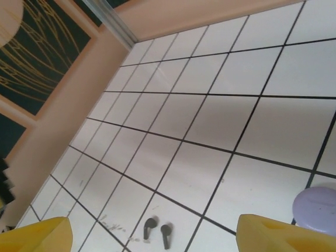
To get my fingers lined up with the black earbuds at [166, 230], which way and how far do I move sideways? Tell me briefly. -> Best guess: 0.9 inches right.
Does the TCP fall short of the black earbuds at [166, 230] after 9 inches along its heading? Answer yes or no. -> No.
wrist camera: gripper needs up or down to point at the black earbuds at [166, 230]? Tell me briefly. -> Down, as the camera sees it.
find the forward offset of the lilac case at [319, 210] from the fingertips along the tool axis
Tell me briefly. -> 3.9 inches or so.
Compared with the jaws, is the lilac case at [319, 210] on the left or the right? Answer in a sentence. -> That's right.
